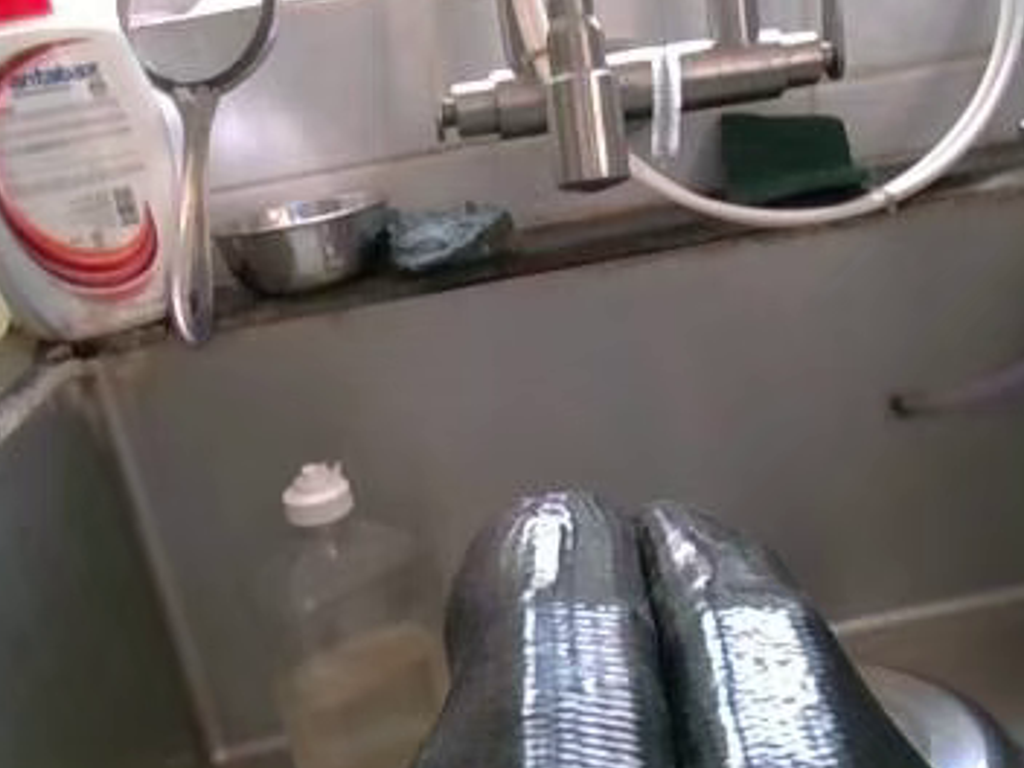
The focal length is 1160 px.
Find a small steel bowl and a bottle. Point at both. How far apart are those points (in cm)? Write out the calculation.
Small steel bowl: at (292, 248), depth ≈ 53.1 cm
Bottle: at (53, 129), depth ≈ 50.3 cm
Gap across the image ≈ 10.9 cm
Depth gap = 53.1 − 50.3 = 2.8 cm
Straight-line distance = √(gap across the image² + depth gap²) = √(10.9² + 2.8²) = 11.3 cm
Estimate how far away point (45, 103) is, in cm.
49.9
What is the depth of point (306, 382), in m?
0.547
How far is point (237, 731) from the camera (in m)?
0.596
